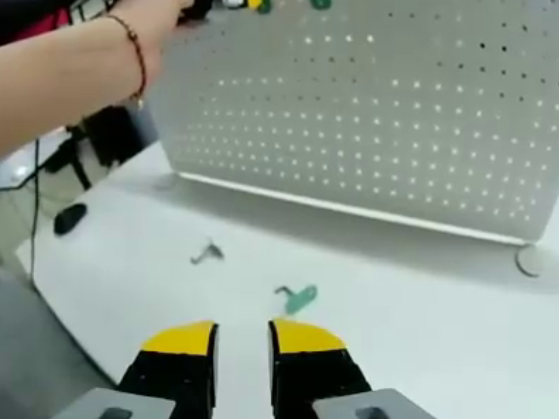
As far as I can tell, the spot at pixel (x=349, y=59) is 31 centimeters from the camera.
The camera depth at the white table at (x=463, y=326) is 27 centimeters.
Measured in 3D, the distance from the spot at pixel (x=415, y=381) to the white table at (x=463, y=326) is 9 centimeters.
